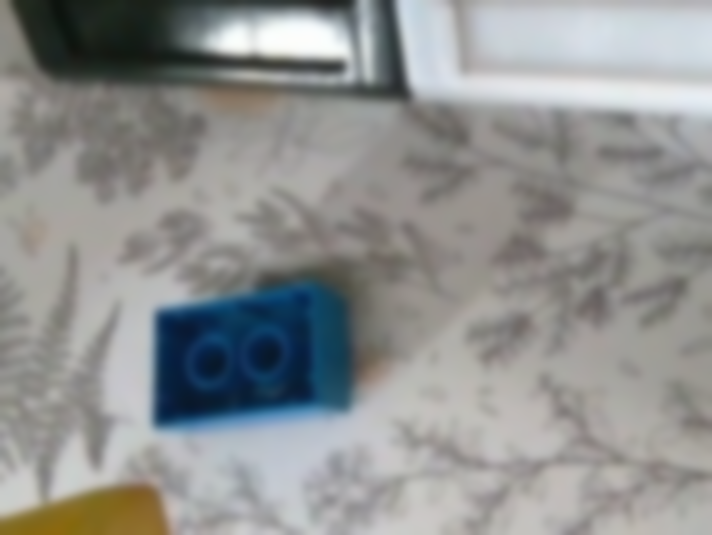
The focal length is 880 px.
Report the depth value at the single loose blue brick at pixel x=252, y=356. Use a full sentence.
The single loose blue brick at pixel x=252, y=356 appears at a camera distance of 23.5 cm.

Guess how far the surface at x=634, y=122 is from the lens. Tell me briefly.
The surface at x=634, y=122 is at a depth of 22.8 cm.

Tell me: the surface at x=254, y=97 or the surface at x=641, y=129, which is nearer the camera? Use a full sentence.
Of the surface at x=254, y=97 and the surface at x=641, y=129, the camera is closer to the surface at x=641, y=129.

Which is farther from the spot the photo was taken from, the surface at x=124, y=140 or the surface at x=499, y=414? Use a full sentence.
Comparing the surface at x=124, y=140 with the surface at x=499, y=414, the object at greater depth is the surface at x=124, y=140.

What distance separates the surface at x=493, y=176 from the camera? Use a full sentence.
The surface at x=493, y=176 has a depth from the camera of 24.1 cm.

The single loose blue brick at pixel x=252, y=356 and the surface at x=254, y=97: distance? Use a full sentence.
The segment joining the single loose blue brick at pixel x=252, y=356 and the surface at x=254, y=97 has a length of 8.8 cm.

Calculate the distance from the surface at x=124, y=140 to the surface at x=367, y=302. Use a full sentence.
The surface at x=367, y=302 lies at a distance from the surface at x=124, y=140 of about 10.5 cm.

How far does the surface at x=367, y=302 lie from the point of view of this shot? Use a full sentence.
Seen from the camera, the surface at x=367, y=302 lies at a depth of 24.7 cm.

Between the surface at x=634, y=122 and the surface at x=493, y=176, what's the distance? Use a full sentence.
From the surface at x=634, y=122 to the surface at x=493, y=176 it is 4.1 cm.

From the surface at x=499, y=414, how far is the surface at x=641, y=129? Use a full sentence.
The real-world distance between the surface at x=499, y=414 and the surface at x=641, y=129 is approximately 8.4 cm.

